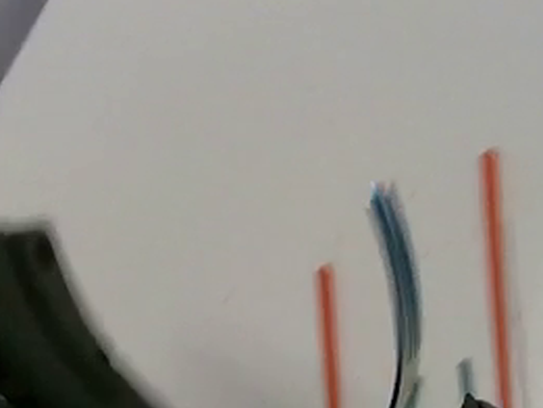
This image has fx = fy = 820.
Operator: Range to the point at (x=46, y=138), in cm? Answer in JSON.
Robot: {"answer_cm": 63.2}
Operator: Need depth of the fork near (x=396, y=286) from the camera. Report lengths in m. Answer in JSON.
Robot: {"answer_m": 0.427}
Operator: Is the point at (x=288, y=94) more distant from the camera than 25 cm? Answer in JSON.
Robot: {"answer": true}
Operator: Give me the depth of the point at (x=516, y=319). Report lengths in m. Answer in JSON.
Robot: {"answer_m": 0.386}
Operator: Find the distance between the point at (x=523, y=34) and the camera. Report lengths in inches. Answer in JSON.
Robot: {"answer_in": 17.8}
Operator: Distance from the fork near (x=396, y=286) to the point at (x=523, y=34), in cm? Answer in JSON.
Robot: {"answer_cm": 15.2}
